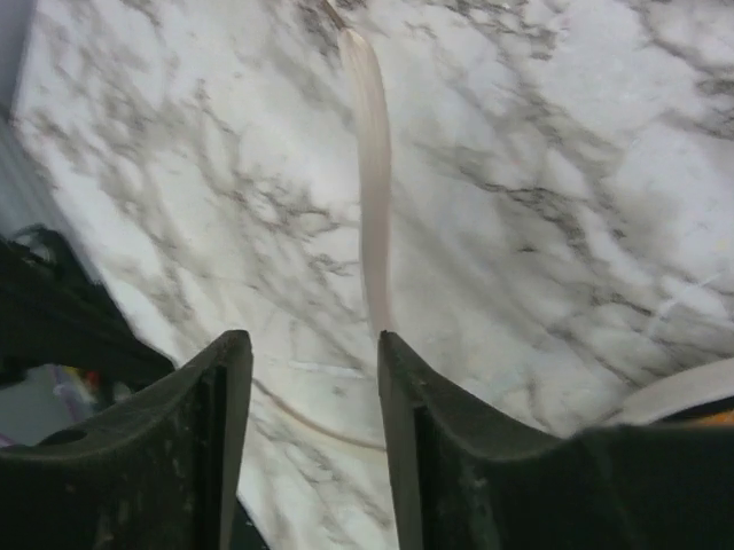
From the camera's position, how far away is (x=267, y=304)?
32.3cm

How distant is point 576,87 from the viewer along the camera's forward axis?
0.202 metres

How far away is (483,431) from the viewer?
0.076 m

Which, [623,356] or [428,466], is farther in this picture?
[623,356]

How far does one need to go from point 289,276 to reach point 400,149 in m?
0.108

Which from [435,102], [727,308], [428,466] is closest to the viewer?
[428,466]

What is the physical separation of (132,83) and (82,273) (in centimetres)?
20.3

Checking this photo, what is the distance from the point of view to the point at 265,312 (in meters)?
0.325

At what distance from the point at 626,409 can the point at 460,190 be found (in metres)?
0.114

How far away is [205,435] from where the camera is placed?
9.7 centimetres

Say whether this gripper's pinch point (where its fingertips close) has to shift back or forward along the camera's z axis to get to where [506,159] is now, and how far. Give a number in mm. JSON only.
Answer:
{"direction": "forward", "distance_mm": 74}

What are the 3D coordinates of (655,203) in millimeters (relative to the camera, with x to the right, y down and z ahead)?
(107, -27, 193)

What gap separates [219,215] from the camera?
33.7cm

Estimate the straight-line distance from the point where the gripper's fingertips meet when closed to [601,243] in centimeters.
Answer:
12.8

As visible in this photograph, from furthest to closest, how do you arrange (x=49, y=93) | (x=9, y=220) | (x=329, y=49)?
(x=9, y=220), (x=49, y=93), (x=329, y=49)

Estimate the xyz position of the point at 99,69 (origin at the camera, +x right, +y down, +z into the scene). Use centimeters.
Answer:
(-22.3, -17.2, 39.7)

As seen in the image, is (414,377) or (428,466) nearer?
(428,466)

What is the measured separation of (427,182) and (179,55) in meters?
0.212

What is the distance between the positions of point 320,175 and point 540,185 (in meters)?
0.121

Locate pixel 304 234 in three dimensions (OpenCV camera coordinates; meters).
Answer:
(-0.038, -0.024, 0.295)

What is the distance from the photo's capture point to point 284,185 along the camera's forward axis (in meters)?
0.298

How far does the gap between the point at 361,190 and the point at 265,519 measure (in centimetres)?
25.7

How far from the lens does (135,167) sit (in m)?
0.387

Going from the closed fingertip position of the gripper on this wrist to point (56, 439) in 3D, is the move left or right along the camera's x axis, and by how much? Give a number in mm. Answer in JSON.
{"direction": "left", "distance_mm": 29}

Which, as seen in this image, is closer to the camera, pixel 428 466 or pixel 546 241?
pixel 428 466

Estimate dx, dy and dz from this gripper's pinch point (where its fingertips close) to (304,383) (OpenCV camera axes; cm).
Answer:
(-2.4, 4.9, 16.7)

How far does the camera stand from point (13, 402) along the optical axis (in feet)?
2.121
